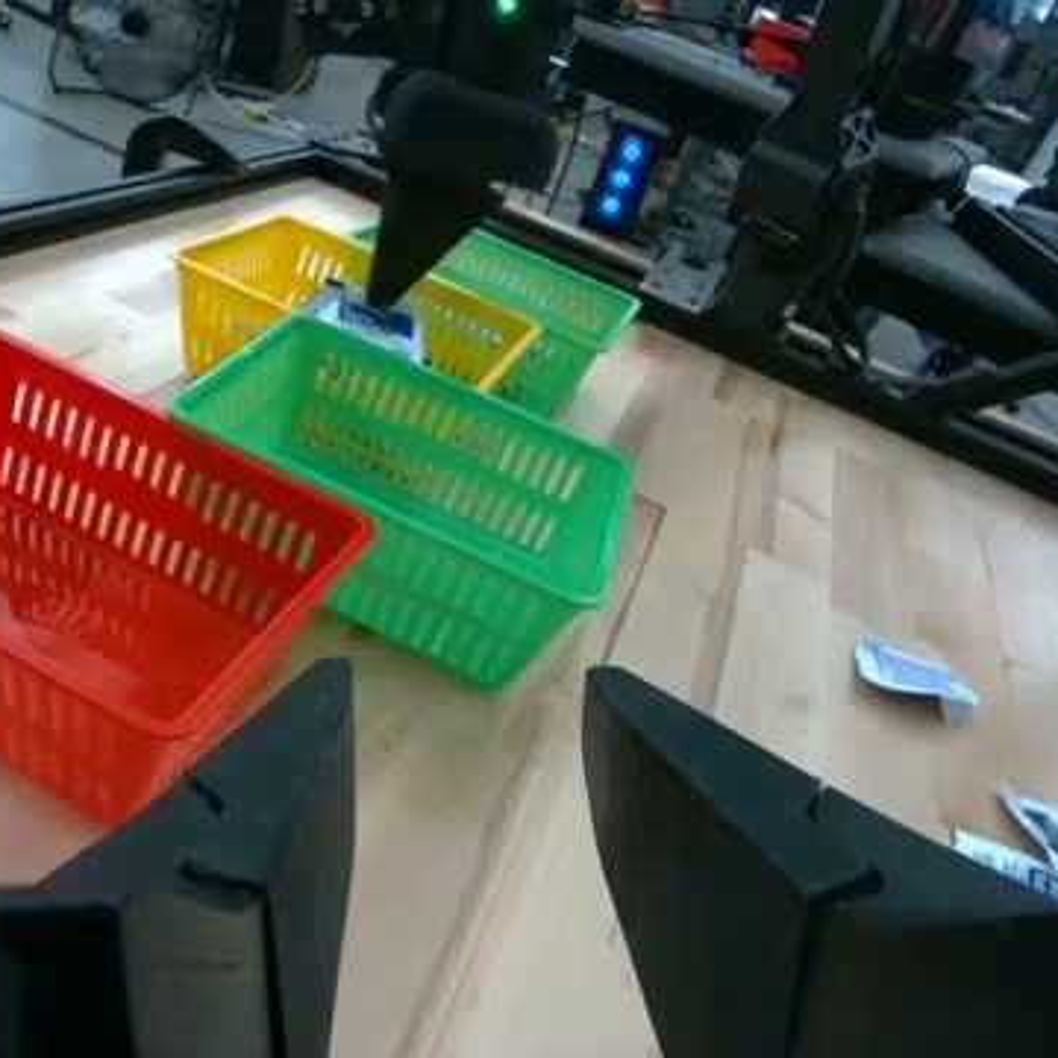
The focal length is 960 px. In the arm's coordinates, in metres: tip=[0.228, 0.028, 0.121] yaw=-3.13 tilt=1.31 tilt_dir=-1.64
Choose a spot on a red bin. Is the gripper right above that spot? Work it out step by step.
Red bin: pixel (16, 545)
Where the gripper would land: below the picture
Gap right in the picture ≈ -0.108 m
Gap up in the picture ≈ 0.196 m
Picture right, in the arm's axes = (cos(yaw), sin(yaw)) = (cos(-3.13), sin(-3.13)) = (-1.000, -0.012)
Picture up, in the arm's axes = (-sin(yaw), cos(yaw)) = (0.012, -1.000)
Move = gap right × picture right + gap up × picture up = -0.108 × (-1.000, -0.012) + 0.196 × (0.012, -1.000) = (0.110, -0.195) m
New position = tip + move = (0.228, 0.028) + (0.110, -0.195) = (0.338, -0.167) m
Length of the move = √(0.110² + (-0.195)²) = 0.224 m
Lined up (within 0.02 m)? 0.224 ≥ 0.02, so no
